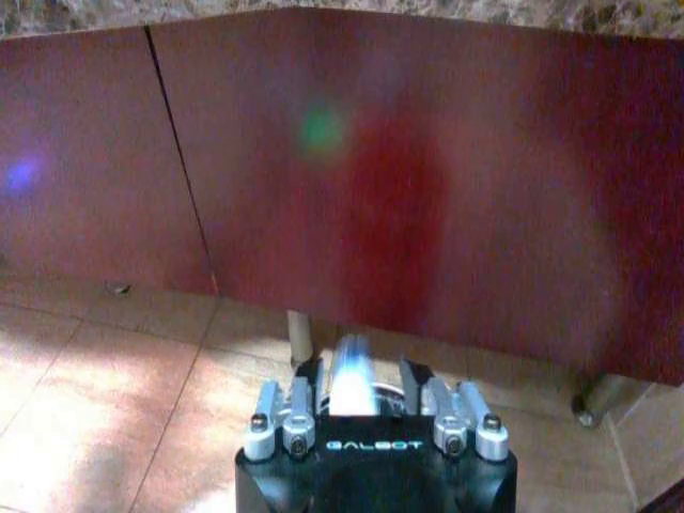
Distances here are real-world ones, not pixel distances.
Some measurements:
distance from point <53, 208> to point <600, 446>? 104.0 centimeters
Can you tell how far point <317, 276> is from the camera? 53.6 centimeters
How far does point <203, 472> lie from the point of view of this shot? 67.1 centimeters
